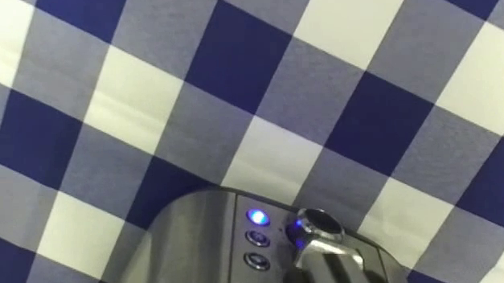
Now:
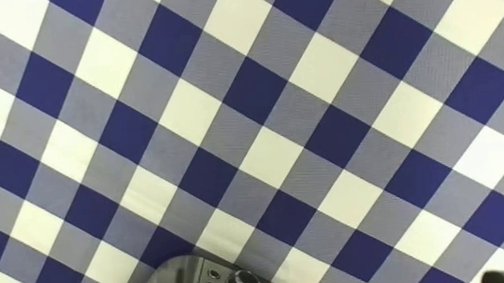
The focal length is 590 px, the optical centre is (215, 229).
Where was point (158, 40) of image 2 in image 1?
out of view
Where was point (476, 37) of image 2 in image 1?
out of view
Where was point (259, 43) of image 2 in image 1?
out of view
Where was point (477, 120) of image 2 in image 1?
out of view
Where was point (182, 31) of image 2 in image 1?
out of view
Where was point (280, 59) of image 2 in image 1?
out of view
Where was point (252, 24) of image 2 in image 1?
out of view
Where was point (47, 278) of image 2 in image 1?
out of view
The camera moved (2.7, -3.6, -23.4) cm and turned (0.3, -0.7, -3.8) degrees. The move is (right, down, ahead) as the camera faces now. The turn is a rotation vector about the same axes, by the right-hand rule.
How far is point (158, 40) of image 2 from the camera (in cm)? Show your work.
In image 1: out of view, so can't triangulate
Depth ≈ 48.5 cm
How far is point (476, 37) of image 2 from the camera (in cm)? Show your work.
In image 1: out of view, so can't triangulate
Depth ≈ 46.4 cm
